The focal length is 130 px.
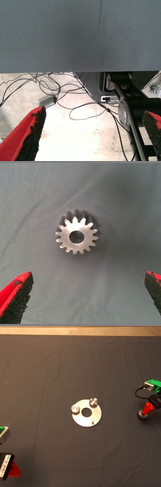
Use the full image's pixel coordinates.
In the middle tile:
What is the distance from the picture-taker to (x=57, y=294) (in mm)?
208

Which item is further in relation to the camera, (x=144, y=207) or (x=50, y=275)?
(x=50, y=275)

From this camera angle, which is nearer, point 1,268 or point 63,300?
point 1,268

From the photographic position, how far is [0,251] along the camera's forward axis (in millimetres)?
165

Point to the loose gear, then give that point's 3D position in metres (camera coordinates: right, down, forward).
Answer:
(76, 236), at (-0.004, -0.007, 0.136)

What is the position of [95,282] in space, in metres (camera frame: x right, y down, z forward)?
(0.022, 0.058, 0.192)

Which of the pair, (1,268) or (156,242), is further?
(1,268)

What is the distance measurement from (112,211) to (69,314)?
20.1cm

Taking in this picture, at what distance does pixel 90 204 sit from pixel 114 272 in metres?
0.10

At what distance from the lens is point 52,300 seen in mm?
216

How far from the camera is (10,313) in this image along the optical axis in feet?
0.22

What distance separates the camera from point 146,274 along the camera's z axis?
3.77 inches

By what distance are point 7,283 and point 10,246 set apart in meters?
0.07

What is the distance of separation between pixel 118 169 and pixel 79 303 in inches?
7.85

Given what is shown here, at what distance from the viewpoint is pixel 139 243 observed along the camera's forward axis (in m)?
0.16

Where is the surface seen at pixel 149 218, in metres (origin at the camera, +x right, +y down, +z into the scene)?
(0.075, -0.027, 0.141)

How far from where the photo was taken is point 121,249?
162 millimetres

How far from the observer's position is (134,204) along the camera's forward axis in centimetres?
13.4
